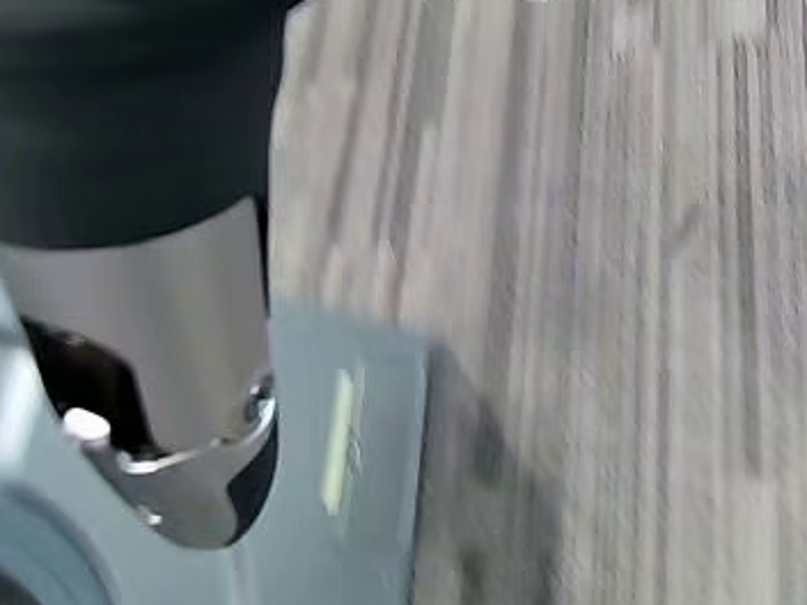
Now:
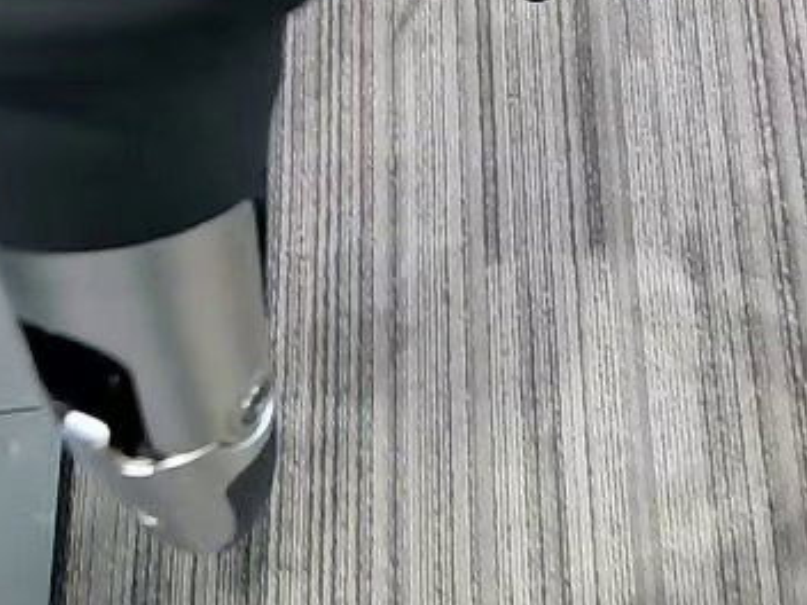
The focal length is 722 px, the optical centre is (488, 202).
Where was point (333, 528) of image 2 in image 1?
out of view
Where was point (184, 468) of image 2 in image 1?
on the gripper
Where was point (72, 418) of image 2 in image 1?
on the gripper
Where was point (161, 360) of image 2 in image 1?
on the gripper
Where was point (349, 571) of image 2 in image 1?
out of view
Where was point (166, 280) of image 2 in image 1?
on the gripper
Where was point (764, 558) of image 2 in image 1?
out of view
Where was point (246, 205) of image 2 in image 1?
on the gripper
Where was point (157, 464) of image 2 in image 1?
on the gripper
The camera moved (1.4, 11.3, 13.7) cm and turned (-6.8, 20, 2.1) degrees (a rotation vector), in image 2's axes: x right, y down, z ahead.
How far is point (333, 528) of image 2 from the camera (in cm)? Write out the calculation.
In image 1: out of view, so can't triangulate
Estimated depth ~ 43.7 cm
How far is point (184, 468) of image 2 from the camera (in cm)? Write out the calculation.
In image 1: it moves with the camera, so can't triangulate
Estimated depth ~ 7.9 cm
